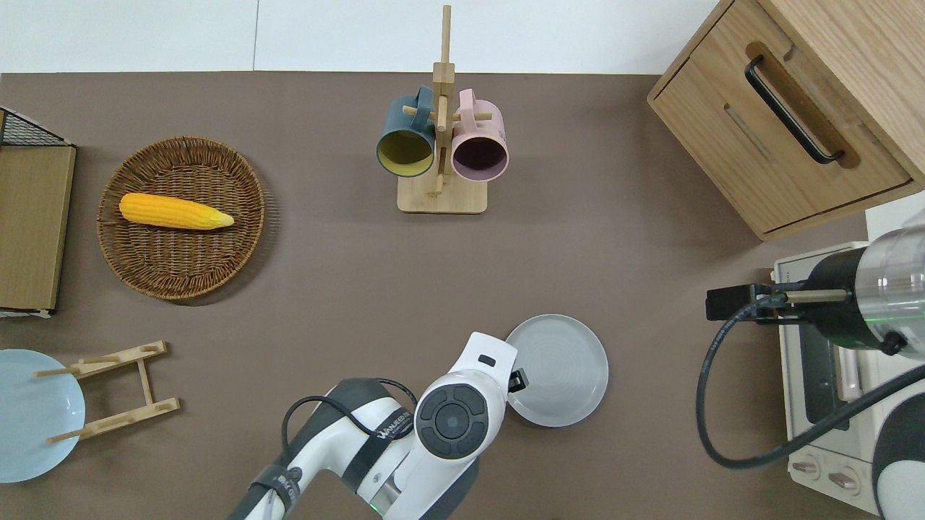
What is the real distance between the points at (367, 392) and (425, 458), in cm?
10.3
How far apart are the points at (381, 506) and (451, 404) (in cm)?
13.1
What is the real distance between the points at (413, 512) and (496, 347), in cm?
21.5
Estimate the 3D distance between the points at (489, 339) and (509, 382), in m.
0.109
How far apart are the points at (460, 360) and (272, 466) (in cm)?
24.4
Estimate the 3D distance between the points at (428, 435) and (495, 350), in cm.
18.3
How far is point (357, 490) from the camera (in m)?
0.508
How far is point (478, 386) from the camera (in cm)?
49.1
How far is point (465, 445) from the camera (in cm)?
46.1
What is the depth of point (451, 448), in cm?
46.0
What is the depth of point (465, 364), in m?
0.616
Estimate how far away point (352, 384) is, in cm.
53.3
